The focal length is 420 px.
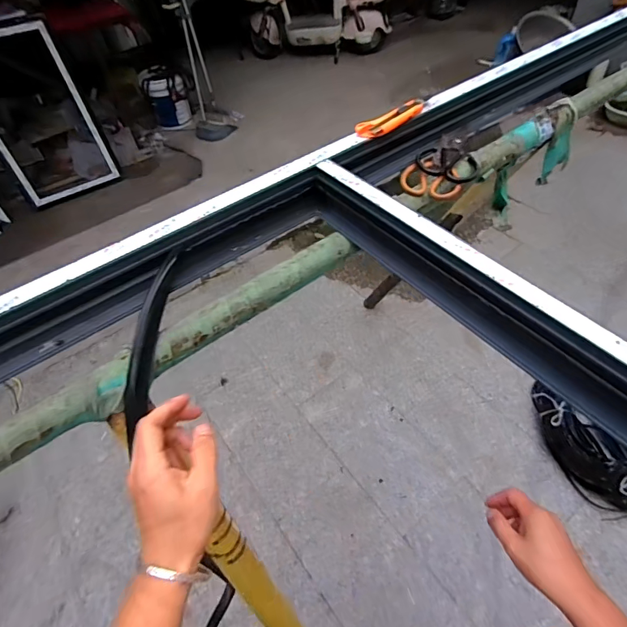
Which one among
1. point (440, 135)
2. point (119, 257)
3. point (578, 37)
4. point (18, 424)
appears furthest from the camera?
point (578, 37)

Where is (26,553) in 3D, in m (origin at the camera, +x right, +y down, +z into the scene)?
(-0.946, 0.792, 1.440)

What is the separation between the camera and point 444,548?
132.8cm

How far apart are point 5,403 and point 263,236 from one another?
66.94 inches

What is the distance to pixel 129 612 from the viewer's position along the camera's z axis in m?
0.333

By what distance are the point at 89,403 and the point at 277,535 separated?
1.060m

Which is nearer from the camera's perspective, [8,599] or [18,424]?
[18,424]

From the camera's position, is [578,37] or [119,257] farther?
[578,37]

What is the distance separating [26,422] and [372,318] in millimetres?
1516

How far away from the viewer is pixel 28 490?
4.896 feet

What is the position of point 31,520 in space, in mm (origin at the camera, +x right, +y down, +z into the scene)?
(-953, 700, 1473)

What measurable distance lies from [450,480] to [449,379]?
396 millimetres

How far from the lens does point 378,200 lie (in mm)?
580

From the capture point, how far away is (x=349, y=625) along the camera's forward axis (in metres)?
1.234

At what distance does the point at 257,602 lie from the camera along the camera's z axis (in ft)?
2.289

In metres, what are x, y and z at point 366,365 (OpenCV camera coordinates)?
(0.230, 0.215, 1.758)

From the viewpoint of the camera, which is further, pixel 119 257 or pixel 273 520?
pixel 273 520

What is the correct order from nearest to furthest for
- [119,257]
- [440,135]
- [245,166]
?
[119,257]
[440,135]
[245,166]

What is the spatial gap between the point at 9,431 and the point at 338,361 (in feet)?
4.499

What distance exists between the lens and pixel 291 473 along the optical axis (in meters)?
1.493

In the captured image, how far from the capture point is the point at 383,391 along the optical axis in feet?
5.498

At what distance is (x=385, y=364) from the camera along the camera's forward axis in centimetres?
175.9

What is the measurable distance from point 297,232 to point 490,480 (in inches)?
59.42
